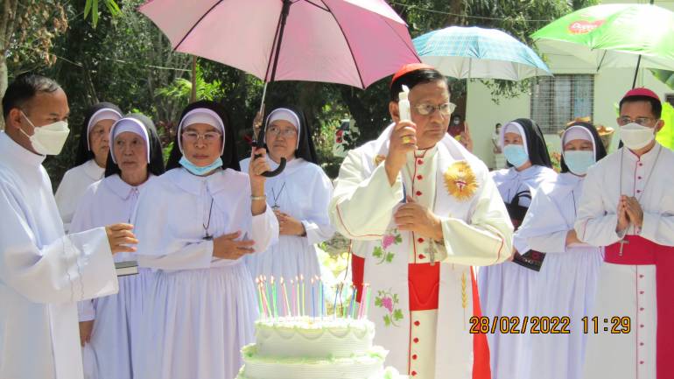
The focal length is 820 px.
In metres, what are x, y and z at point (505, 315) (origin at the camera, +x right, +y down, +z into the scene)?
(1.52, 1.14, 7.44)

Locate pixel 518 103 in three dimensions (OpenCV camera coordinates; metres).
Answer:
(5.55, -2.62, 25.12)

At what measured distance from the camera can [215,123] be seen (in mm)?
5199

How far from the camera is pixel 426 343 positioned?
4102mm

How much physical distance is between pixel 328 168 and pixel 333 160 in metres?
2.29

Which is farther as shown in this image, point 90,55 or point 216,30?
point 90,55

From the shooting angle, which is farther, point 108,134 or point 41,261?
point 108,134

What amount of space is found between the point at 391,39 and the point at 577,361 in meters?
3.38

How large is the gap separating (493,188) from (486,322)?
0.79 metres

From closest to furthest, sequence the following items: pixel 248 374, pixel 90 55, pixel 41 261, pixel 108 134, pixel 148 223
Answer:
pixel 248 374 < pixel 41 261 < pixel 148 223 < pixel 108 134 < pixel 90 55

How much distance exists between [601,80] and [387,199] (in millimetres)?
22925

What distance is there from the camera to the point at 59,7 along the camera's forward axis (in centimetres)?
1077

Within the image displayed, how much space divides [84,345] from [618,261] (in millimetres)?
3627

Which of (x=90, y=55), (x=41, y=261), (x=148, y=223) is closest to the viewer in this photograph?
(x=41, y=261)

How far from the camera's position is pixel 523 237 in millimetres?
6918

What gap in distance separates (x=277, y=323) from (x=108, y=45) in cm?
1838

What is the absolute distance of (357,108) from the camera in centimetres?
1905

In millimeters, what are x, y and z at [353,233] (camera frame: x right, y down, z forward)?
(74, 200, 3752)

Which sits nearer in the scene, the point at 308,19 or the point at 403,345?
the point at 403,345

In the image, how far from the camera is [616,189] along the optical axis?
565 centimetres

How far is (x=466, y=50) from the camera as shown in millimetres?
8484

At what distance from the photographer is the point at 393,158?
363 centimetres

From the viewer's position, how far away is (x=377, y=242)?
13.6ft
